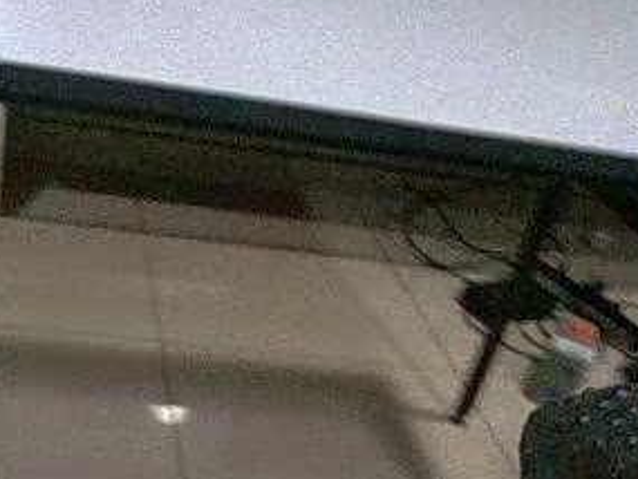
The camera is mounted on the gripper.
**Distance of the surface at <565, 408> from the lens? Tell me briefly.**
About 10.3 centimeters.

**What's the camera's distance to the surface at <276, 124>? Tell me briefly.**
Somewhere near 53.0 centimeters.

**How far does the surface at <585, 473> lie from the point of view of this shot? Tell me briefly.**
Around 9.4 centimeters.

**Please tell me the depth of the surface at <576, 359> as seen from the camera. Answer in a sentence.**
I'd say 156.3 centimeters.

